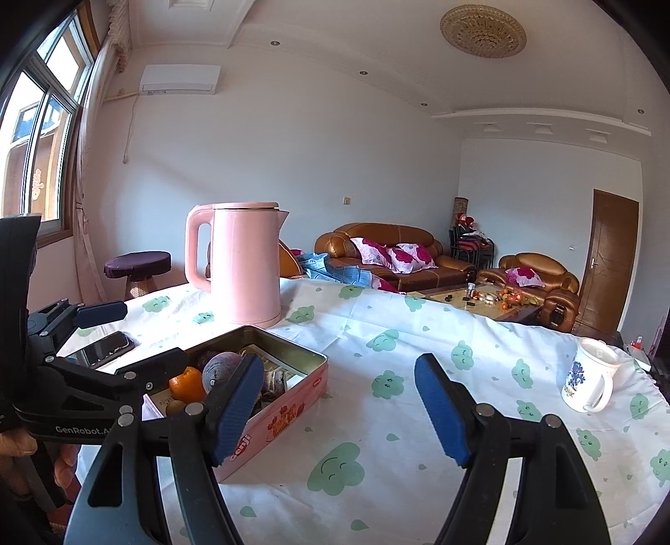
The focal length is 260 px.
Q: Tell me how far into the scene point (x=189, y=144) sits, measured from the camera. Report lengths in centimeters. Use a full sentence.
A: Seen from the camera, point (x=189, y=144) lies at a depth of 183.7 centimeters.
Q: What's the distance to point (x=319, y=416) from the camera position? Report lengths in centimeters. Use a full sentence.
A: Point (x=319, y=416) has a depth from the camera of 26.7 centimeters.
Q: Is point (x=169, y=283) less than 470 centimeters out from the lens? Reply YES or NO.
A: YES
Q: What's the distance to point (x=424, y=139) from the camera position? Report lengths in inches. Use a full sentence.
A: From where the picture was taken, point (x=424, y=139) is about 135.5 inches away.
